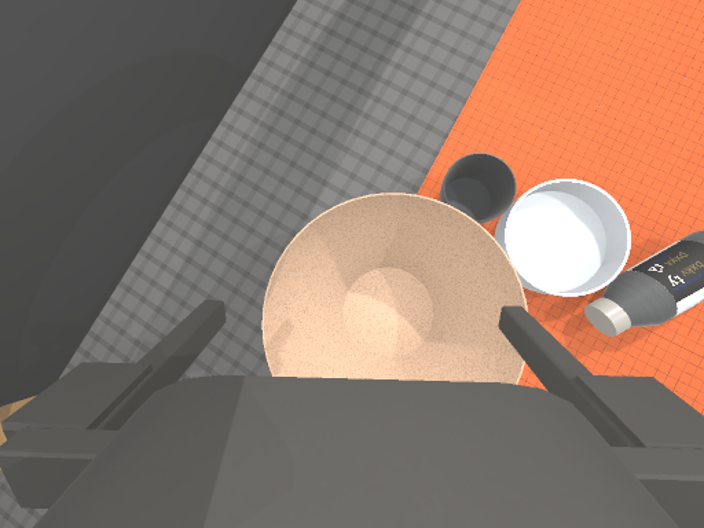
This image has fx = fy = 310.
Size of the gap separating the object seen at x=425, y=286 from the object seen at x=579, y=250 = 45 millimeters
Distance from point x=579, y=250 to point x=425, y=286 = 141 millimeters
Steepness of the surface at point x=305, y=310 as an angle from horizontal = 62 degrees
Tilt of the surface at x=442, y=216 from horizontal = 72 degrees
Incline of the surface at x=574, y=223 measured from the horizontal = 0 degrees
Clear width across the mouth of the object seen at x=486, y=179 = 56 millimeters
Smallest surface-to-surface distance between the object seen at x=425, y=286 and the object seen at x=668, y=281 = 96 millimeters
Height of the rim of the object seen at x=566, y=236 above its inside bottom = 24 millimeters
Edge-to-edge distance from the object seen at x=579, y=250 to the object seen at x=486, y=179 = 6 millimeters
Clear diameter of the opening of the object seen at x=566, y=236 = 96 millimeters
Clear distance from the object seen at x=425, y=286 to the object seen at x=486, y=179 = 27 millimeters
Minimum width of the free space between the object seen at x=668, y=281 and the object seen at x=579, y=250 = 5 millimeters
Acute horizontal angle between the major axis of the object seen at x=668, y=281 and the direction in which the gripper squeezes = 32 degrees
